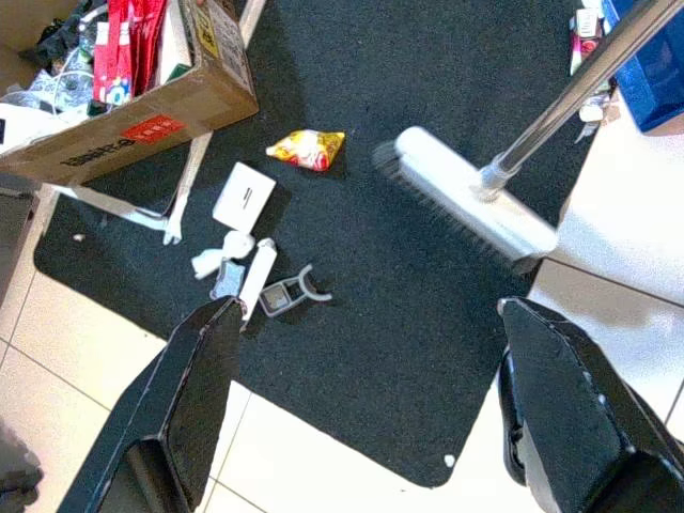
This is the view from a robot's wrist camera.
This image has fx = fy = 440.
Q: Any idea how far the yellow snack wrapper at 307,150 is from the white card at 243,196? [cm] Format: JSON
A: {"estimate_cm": 13}
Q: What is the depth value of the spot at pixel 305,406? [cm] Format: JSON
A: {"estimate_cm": 73}
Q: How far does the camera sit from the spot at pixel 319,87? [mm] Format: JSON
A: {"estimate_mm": 759}
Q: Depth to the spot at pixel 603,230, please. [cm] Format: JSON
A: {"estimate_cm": 63}
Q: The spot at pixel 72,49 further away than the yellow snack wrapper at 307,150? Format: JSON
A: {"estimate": true}
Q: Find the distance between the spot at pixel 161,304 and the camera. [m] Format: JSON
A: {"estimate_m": 0.82}
